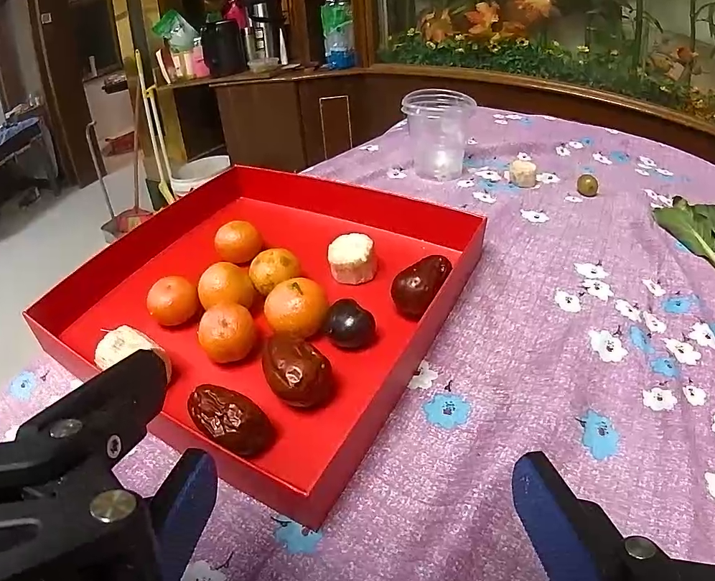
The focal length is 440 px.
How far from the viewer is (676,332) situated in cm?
24.2

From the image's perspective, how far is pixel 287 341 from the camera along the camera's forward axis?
0.712 ft

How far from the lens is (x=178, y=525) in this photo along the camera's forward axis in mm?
76

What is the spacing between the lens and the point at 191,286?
10.31 inches

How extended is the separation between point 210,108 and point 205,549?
7.328ft

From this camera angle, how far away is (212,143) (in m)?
2.112

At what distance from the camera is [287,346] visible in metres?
0.213

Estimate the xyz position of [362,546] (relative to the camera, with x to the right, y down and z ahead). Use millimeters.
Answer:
(2, 102, 156)

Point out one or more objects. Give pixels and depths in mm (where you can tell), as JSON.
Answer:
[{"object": "red tray", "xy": [405, 352], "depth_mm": 205}, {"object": "small green fruit", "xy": [587, 184], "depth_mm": 411}, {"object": "clear plastic cup", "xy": [438, 134]}, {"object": "dark plum", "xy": [350, 324], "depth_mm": 238}]

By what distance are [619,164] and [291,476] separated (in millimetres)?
560

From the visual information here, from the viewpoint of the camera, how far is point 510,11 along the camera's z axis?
110.0 cm

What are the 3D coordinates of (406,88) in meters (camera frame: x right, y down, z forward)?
(0.162, -0.685, 1.376)

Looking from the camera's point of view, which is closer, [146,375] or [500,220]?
[146,375]

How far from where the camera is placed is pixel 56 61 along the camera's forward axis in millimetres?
2539

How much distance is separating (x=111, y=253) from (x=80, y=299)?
4.2cm

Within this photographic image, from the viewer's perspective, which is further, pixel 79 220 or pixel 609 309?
pixel 79 220

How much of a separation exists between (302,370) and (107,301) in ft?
0.604

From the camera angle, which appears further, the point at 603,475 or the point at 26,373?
the point at 26,373
